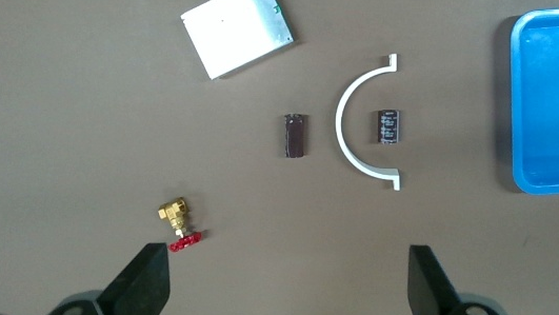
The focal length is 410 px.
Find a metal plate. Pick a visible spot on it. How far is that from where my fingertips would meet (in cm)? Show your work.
Where the fingertips would meet: pixel (288, 267), depth ≈ 16.4 cm
Metal plate: pixel (239, 26), depth ≈ 56.7 cm
Forward = object depth − fingertip depth = 56.7 − 16.4 = 40.3 cm
Right of the fingertips ≈ -9.3 cm
Down from the fingertips ≈ -18.2 cm
Straight-line distance = √(forward² + right² + down²) = √(40.3² + (-9.3)² + (-18.2)²) = 45.2 cm
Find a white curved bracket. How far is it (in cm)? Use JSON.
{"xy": [388, 174], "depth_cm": 60.2}
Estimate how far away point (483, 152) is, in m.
0.616
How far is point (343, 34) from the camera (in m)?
0.601
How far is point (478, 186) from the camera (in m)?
0.623
